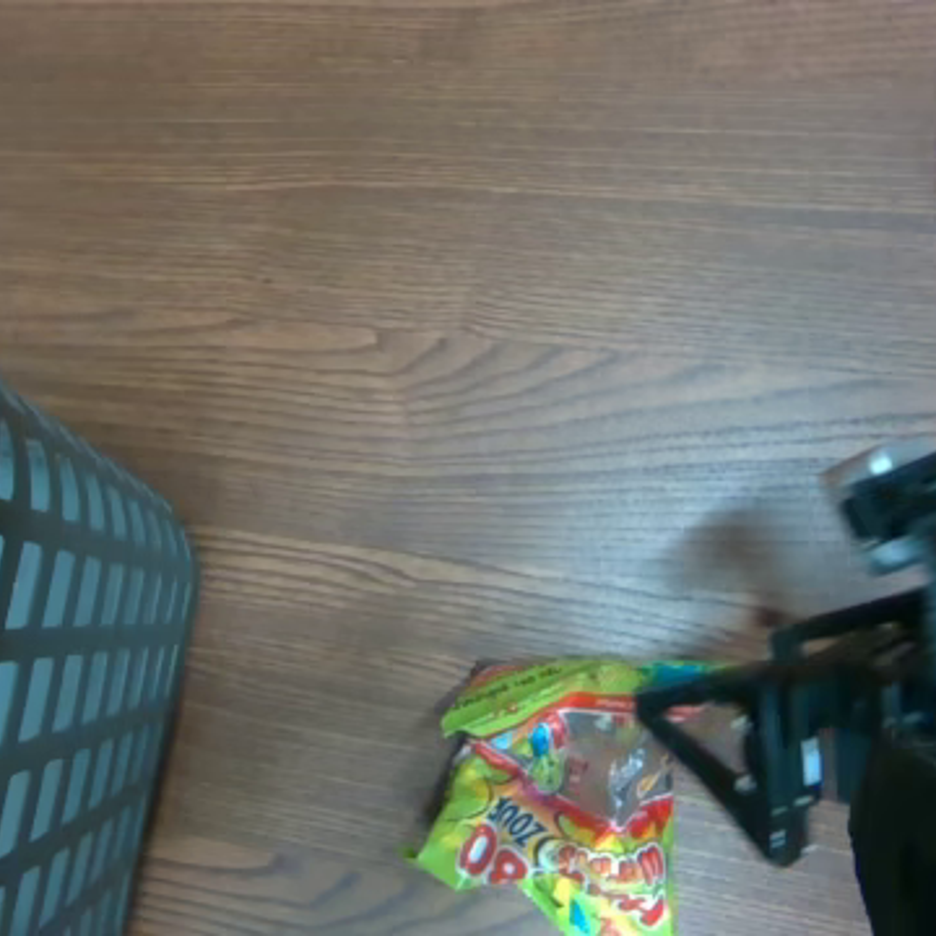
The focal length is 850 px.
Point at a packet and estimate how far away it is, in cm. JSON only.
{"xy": [552, 828], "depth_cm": 38.6}
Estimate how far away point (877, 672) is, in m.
0.27
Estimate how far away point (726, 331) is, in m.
0.45
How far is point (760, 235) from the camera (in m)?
0.46
